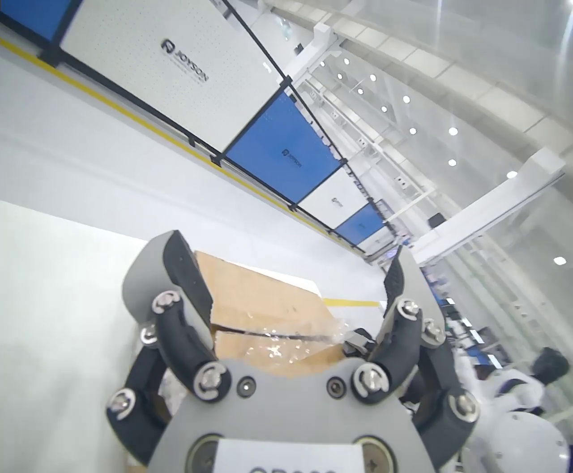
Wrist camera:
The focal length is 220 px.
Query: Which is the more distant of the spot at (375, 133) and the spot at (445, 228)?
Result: spot at (375, 133)
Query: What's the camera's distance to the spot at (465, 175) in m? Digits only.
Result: 5.68
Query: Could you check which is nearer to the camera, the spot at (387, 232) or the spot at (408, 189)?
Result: spot at (387, 232)
